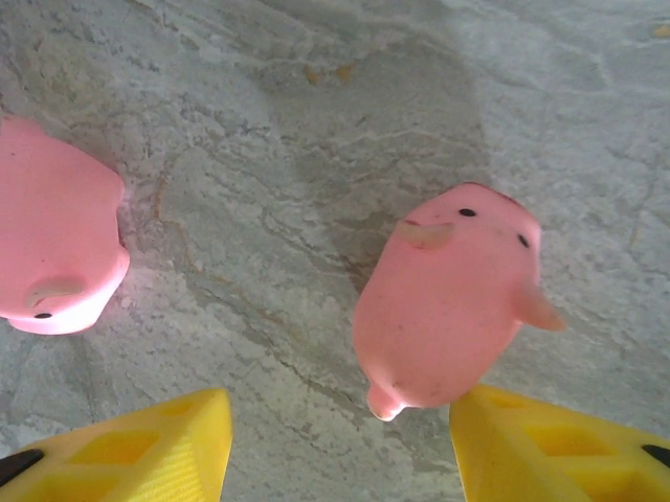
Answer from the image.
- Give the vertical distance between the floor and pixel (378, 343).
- 1.9 centimetres
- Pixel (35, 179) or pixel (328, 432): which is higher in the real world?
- pixel (35, 179)
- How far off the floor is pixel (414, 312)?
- 2.1 centimetres
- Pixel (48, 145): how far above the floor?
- 2.0 centimetres
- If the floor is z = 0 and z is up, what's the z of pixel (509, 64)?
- 0.0 centimetres
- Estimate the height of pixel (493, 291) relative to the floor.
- 2.2 centimetres
